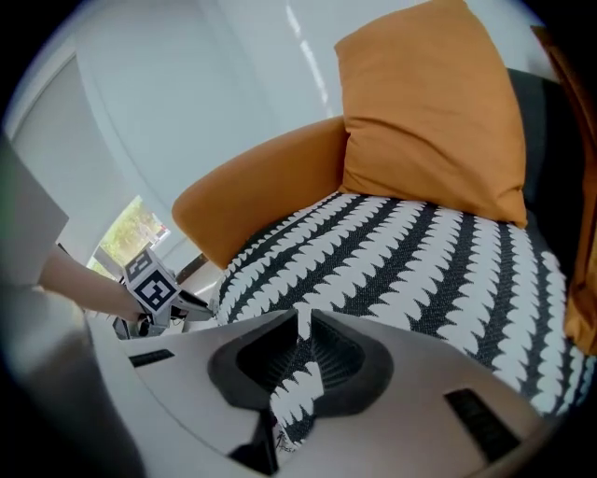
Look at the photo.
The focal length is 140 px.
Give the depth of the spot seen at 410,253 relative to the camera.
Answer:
The depth is 13.9 centimeters.
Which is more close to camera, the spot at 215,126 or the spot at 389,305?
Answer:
Going with the spot at 389,305.
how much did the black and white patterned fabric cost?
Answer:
can't tell from the photo
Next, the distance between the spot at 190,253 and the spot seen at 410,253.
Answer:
Approximately 134.7 centimeters.
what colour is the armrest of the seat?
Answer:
orange-brown
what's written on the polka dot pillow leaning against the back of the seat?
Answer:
the pillow leaning there isn't polka dot, it's plain orange with no writing visible.
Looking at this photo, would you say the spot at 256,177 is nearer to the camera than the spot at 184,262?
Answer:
Yes
